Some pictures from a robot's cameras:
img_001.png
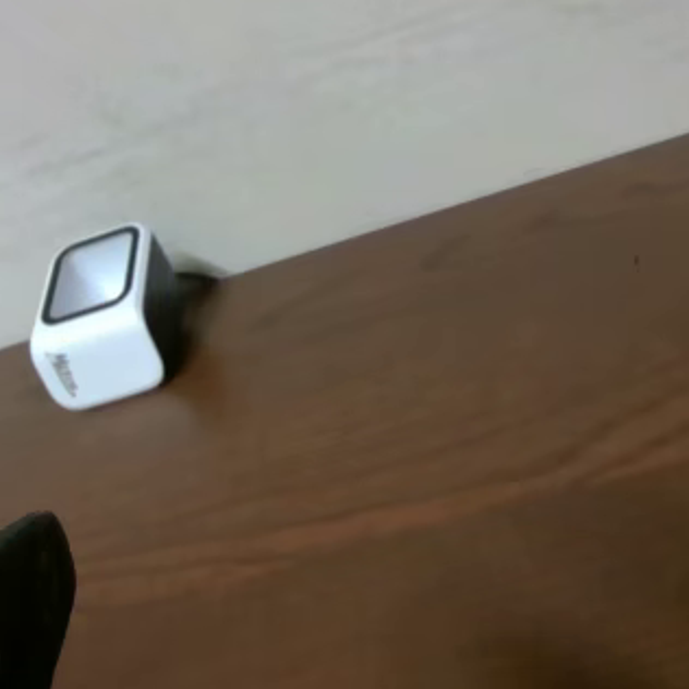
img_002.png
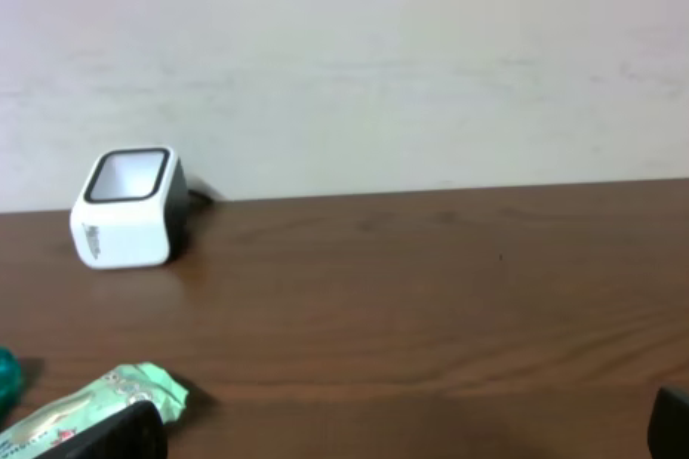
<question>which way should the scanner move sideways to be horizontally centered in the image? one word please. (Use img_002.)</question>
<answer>right</answer>
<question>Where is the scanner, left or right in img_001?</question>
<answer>left</answer>
